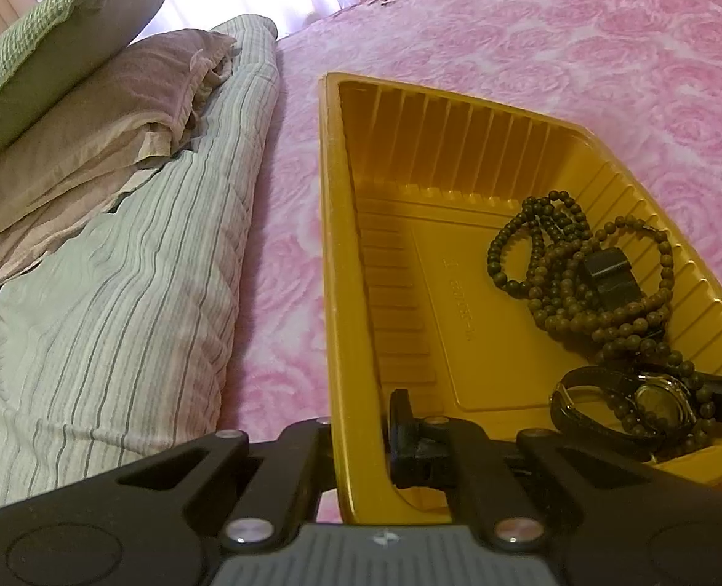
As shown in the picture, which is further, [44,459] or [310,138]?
[310,138]

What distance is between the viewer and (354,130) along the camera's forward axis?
27.7 centimetres

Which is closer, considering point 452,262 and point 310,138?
point 452,262

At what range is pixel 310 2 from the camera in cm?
153.8

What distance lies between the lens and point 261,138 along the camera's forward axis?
56.8cm

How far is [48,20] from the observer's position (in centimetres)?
34.4

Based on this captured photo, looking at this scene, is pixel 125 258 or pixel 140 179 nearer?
pixel 125 258

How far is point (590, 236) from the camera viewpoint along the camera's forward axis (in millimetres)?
257

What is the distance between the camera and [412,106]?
0.902ft

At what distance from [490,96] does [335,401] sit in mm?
475

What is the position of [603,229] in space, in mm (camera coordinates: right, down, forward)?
(153, -40, 259)

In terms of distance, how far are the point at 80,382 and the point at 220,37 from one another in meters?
0.765

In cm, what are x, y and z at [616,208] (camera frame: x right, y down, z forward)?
(16.4, -5.4, 26.0)

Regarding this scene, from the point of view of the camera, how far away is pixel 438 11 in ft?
2.662

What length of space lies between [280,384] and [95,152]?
0.380 m

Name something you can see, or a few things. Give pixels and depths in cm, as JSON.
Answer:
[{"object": "striped pale-green quilt", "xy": [88, 298], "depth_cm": 30.8}, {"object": "black-strapped wristwatch", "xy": [655, 404], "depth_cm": 17.5}, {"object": "golden-yellow ribbed plastic tray", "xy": [385, 157], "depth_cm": 29.1}]

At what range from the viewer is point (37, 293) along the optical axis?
0.442 meters

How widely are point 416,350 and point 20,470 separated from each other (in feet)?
0.819
